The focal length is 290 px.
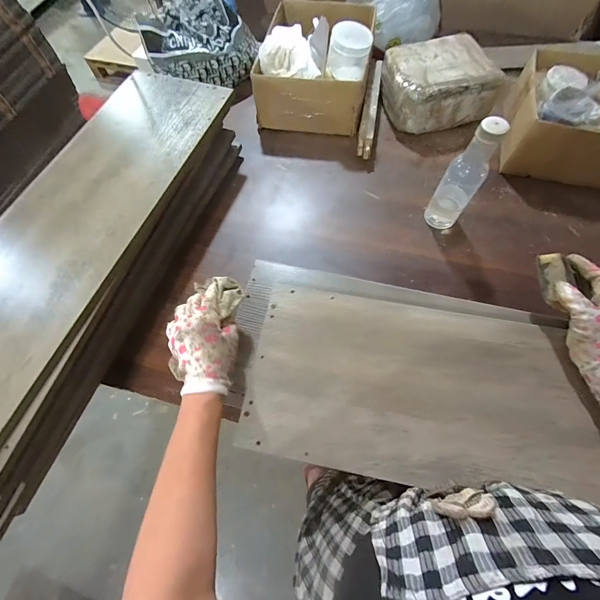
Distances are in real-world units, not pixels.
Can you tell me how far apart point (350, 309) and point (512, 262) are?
369 millimetres

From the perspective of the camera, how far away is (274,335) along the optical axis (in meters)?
0.434

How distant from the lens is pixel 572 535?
0.202 metres

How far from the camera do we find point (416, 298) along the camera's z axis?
1.535 feet

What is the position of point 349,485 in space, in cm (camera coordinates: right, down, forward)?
(8.1, 30.5, 47.7)

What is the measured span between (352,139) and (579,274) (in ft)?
1.727

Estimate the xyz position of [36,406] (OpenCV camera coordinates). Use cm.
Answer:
(-34.5, 13.9, 37.9)

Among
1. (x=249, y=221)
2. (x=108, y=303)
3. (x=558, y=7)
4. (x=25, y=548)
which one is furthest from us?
(x=25, y=548)

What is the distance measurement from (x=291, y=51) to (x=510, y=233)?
0.585 m

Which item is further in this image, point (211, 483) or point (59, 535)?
point (59, 535)

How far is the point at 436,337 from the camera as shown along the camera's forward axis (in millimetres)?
415

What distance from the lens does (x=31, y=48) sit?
941 millimetres

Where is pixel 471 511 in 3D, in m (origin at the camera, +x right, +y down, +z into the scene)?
(0.133, 0.164, 0.225)

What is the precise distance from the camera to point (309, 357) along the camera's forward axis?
421 mm

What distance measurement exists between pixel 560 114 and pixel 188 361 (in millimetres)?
754

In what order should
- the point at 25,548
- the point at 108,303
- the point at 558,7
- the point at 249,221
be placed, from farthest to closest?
the point at 25,548, the point at 558,7, the point at 249,221, the point at 108,303

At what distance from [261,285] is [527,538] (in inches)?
15.80

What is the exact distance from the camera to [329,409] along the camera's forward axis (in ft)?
1.292

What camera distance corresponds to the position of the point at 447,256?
1.889ft

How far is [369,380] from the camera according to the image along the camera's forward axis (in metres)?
0.406

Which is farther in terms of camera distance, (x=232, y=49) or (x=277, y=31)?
(x=232, y=49)

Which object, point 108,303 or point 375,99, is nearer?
point 108,303

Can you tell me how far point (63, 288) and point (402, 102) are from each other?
751mm
